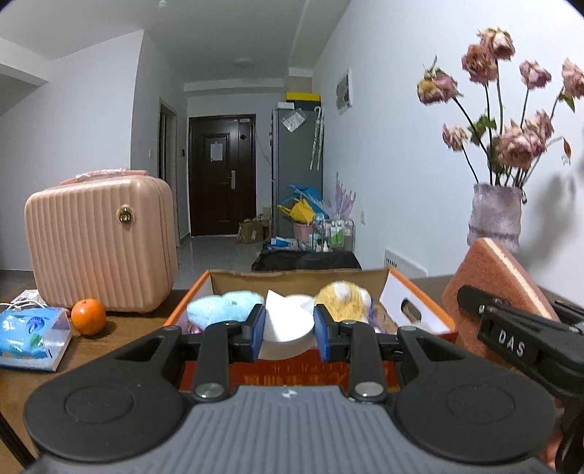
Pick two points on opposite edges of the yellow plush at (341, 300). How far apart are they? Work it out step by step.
Actual span ~ 6.5 cm
Opposite edges: (314, 300), (371, 302)
Span in pixels = sqrt((371 - 314)**2 + (302 - 300)**2) = 57 px
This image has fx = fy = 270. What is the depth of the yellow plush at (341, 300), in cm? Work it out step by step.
Depth = focal length * actual span / span in pixels = 270 * 6.5 / 57 = 30.8 cm
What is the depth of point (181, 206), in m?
4.136
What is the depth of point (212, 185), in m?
4.534
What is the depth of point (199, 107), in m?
4.148
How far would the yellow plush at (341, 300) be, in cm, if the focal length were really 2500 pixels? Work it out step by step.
Depth = focal length * actual span / span in pixels = 2500 * 6.5 / 57 = 285.1 cm
